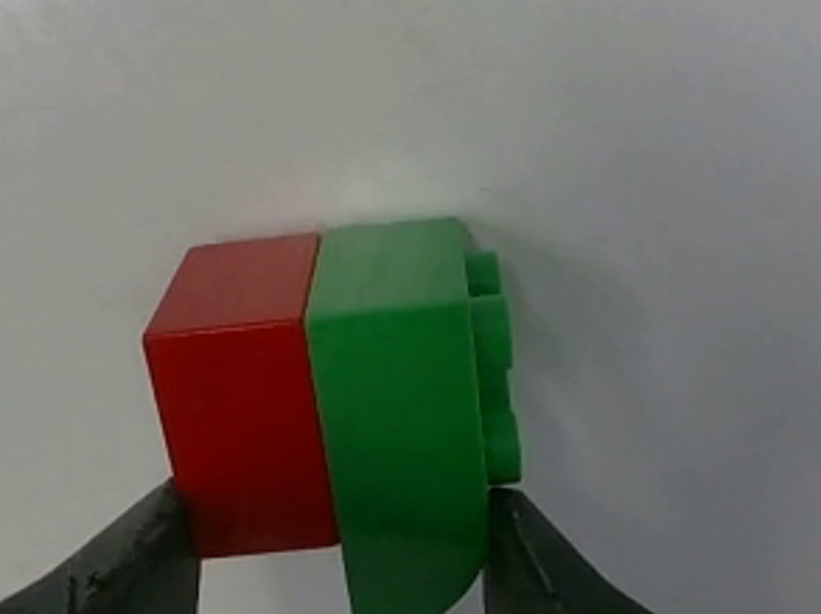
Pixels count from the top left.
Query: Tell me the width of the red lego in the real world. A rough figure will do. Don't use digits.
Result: eighteen millimetres
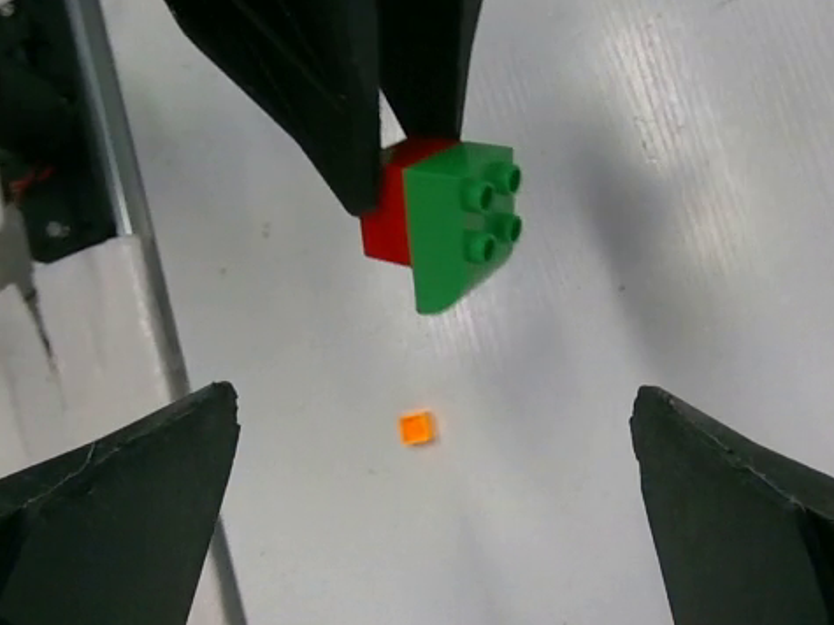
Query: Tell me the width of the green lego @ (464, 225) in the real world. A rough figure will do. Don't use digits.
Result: thirty-five millimetres
